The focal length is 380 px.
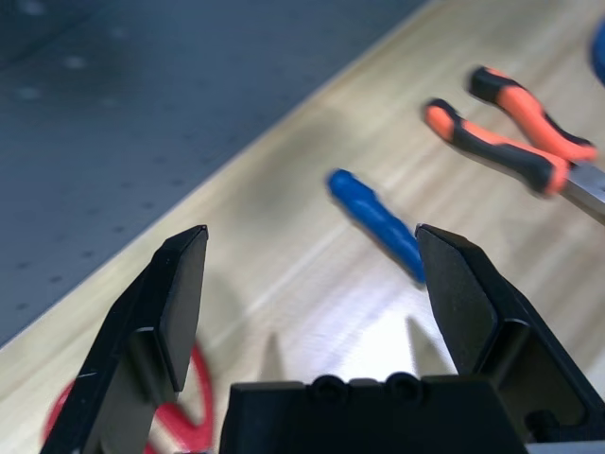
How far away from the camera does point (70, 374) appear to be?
0.754ft

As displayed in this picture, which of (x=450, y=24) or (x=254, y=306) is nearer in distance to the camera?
(x=254, y=306)

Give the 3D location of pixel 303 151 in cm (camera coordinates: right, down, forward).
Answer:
(0.1, -5.5, 26.7)

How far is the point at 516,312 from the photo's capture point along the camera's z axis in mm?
82

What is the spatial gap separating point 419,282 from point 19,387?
25.5cm

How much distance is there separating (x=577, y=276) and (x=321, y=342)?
0.149 metres

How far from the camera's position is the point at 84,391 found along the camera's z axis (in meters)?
0.066

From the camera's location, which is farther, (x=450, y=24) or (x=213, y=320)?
(x=450, y=24)

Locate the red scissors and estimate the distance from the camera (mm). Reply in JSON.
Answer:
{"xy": [194, 409], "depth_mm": 202}

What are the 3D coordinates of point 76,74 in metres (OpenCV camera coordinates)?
(-0.095, -0.065, 0.156)

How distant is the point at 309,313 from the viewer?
0.213 metres

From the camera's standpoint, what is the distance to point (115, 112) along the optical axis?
176mm

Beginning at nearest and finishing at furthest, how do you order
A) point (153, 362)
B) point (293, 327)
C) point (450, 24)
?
point (153, 362)
point (293, 327)
point (450, 24)

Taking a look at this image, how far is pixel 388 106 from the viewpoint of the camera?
0.917 ft

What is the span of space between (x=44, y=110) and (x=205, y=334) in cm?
13.9

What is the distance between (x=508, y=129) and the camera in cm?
25.8

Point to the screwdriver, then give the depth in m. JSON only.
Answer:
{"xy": [376, 220], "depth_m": 0.222}

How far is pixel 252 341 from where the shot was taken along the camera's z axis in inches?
8.30

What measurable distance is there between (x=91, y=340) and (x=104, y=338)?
0.193 metres
